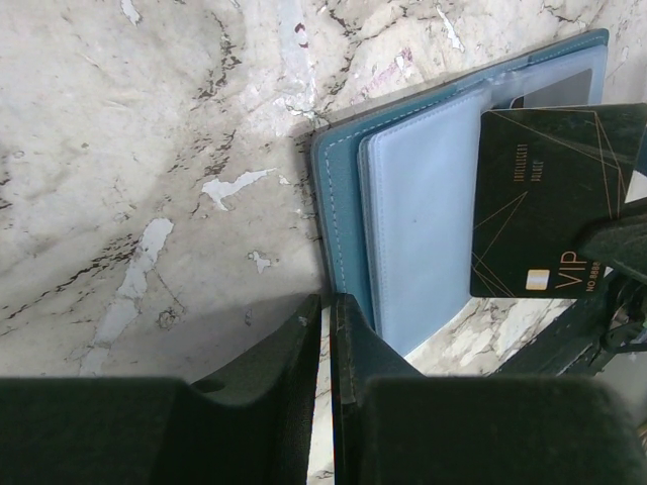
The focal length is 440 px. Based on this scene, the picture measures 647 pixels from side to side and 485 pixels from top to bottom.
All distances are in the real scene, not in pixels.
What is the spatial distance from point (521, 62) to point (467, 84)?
0.030 metres

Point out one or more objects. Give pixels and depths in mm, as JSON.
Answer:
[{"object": "black credit card", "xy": [546, 202], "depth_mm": 161}]

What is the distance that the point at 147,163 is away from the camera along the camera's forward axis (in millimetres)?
104

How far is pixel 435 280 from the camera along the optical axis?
0.552 ft

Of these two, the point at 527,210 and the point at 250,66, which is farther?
the point at 527,210

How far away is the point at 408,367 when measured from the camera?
83 millimetres

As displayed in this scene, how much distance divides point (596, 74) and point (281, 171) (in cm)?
15.5

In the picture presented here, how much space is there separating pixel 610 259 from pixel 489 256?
45mm

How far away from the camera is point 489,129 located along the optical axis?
152 mm

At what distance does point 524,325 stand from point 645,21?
173 mm

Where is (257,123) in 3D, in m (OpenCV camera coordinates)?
(-0.017, -0.031, 0.115)

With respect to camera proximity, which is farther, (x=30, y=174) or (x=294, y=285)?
(x=294, y=285)

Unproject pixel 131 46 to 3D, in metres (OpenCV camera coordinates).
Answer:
(-0.040, -0.041, 0.093)

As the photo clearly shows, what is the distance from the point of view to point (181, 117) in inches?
4.10

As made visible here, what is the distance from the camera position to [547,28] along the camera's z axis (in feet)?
0.548

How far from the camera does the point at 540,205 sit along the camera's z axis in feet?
0.533

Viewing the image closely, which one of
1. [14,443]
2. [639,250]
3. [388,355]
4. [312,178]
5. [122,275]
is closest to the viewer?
[14,443]

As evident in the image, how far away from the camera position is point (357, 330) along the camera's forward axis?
10.5 centimetres
